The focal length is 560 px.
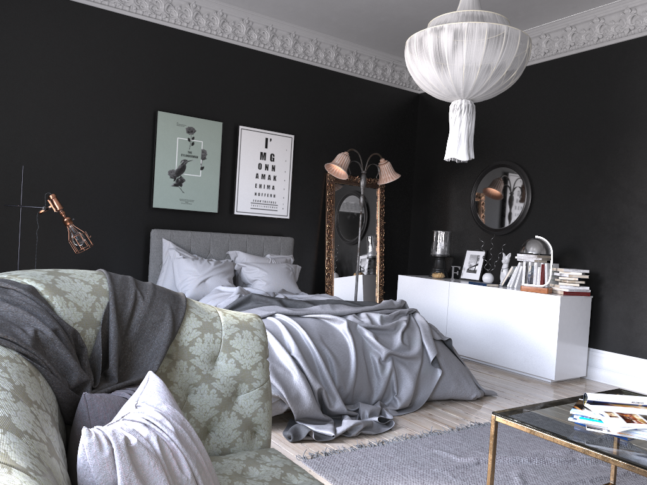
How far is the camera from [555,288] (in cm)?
585

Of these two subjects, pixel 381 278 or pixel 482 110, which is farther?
pixel 381 278

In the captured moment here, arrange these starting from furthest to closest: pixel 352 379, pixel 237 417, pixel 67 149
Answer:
pixel 67 149 → pixel 352 379 → pixel 237 417

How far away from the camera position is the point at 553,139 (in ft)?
21.0

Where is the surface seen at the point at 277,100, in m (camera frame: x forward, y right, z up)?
(6.94, -0.58, 1.90)

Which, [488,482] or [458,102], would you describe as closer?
[488,482]

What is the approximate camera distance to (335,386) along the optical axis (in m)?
3.97

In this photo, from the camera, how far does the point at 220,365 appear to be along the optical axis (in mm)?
2279

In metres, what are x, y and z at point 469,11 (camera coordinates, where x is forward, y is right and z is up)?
(3.33, 0.87, 1.44)

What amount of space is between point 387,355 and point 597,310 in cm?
280

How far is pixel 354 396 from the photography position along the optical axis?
13.8ft

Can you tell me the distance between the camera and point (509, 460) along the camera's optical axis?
3.43 meters

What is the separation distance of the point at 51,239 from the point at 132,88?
1.79 m

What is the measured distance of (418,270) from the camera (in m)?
8.13

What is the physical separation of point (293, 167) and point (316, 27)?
174 centimetres

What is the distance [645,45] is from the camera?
5.58m

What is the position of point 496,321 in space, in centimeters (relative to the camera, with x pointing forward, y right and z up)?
(615, 190, -75)

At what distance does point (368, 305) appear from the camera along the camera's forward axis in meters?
5.26

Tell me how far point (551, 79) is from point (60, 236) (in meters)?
5.64

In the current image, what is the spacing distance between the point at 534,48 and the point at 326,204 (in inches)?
123

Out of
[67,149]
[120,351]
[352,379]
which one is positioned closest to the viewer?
[120,351]

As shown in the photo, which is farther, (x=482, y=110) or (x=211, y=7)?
(x=482, y=110)

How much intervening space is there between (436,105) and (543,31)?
182 centimetres
